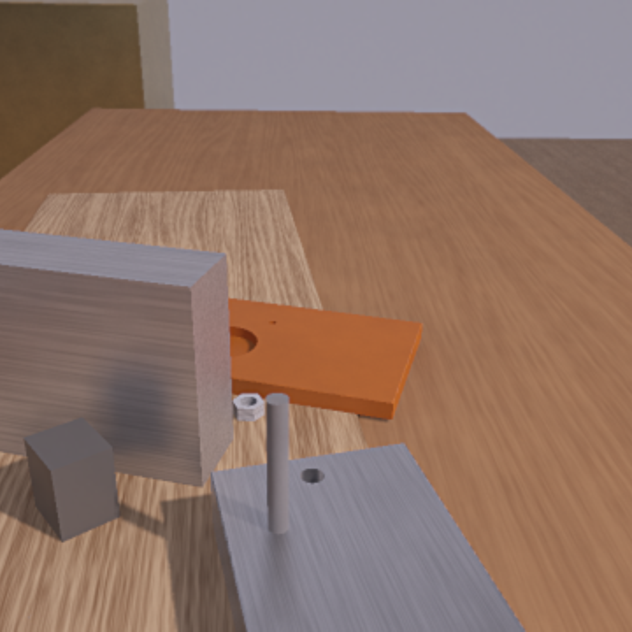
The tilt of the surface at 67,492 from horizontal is 90°.
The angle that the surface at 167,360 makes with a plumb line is 0°.
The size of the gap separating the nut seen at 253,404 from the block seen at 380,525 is 6.5 cm.
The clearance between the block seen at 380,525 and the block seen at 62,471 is 3.5 cm.
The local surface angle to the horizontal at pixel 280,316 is 1°.
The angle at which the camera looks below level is 25°.
